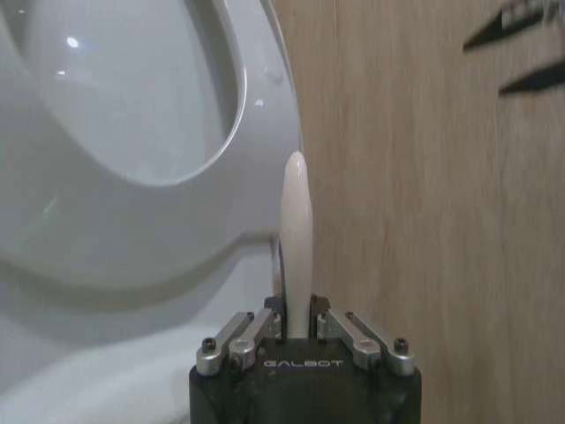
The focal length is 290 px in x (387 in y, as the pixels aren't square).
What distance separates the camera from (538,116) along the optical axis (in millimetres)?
434

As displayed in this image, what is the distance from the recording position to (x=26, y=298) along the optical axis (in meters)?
0.191

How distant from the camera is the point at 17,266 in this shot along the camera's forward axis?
184mm

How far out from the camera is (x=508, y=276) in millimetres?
452

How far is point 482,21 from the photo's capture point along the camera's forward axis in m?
0.506

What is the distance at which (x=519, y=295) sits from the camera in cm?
44.1

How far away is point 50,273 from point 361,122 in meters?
0.595

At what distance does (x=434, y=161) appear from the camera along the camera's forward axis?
535 mm

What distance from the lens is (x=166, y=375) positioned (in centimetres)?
22.3

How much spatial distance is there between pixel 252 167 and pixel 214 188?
0.049 meters

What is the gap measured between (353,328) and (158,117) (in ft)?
0.924

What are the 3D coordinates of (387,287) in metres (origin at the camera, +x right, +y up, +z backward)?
(0.215, -0.109, -0.591)

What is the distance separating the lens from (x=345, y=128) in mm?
678

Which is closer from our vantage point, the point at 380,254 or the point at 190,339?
the point at 190,339

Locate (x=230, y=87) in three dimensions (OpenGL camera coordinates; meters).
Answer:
(-0.064, 0.117, -0.343)

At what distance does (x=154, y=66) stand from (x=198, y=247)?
7.08 inches

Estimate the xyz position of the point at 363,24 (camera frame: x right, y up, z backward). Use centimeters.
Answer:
(18.2, 33.4, -65.4)

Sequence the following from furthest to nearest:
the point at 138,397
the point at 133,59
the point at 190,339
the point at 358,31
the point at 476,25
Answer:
the point at 358,31, the point at 476,25, the point at 133,59, the point at 190,339, the point at 138,397

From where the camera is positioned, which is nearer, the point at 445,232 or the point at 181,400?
the point at 181,400

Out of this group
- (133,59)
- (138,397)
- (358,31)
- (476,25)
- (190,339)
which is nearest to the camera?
(138,397)

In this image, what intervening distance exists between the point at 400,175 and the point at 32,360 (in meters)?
0.579

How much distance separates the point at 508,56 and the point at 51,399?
2.148 ft

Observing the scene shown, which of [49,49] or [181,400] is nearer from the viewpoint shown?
[181,400]
